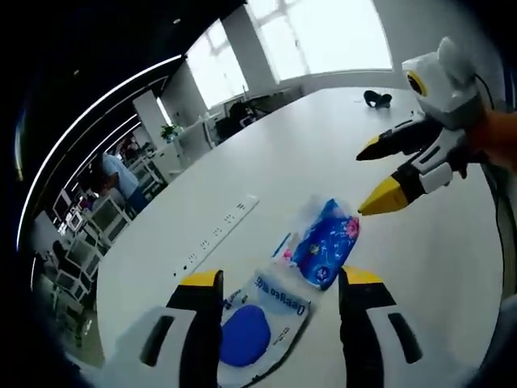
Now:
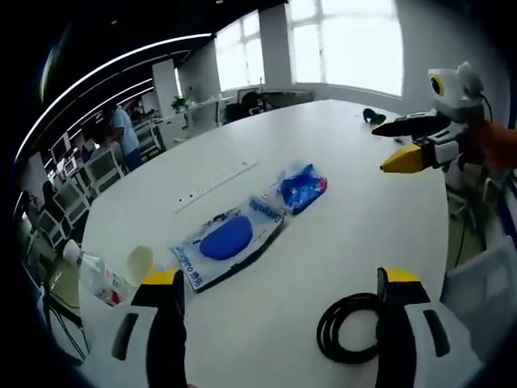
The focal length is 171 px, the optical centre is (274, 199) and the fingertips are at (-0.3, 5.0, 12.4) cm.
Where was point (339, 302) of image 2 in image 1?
out of view
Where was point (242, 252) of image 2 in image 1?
[263, 359]
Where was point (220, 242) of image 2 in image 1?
[232, 346]
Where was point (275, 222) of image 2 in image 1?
[299, 315]
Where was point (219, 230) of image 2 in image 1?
[227, 327]
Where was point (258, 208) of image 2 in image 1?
[270, 292]
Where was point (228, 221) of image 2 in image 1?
[235, 313]
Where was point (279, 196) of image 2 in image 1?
[296, 271]
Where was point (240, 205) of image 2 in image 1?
[245, 287]
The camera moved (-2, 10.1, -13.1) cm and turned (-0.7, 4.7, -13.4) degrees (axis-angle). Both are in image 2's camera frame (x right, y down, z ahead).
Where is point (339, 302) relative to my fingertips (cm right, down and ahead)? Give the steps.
Match in image 1: out of view, so can't triangulate
Depth ≈ 19.2 cm
Right of the camera ≈ 8.9 cm
Down from the camera ≈ 14.2 cm
From the fingertips = (right, down, depth) − fingertips = (8.9, 14.2, 19.2) − (-0.3, 5.0, 12.4) = (9.2, 9.2, 6.8) cm
Would the fingertips close on that exact spot? no
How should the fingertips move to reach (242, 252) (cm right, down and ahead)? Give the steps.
Match in image 1: (263, 359)
Lens distortion: too large to triangulate
Depth ≈ 27.4 cm
Right of the camera ≈ -5.4 cm
Down from the camera ≈ 9.0 cm
From the fingertips = (right, down, depth) − fingertips = (-5.4, 9.0, 27.4) − (-0.3, 5.0, 12.4) = (-5.1, 4.0, 15.0) cm
Would the fingertips close on that exact spot? no
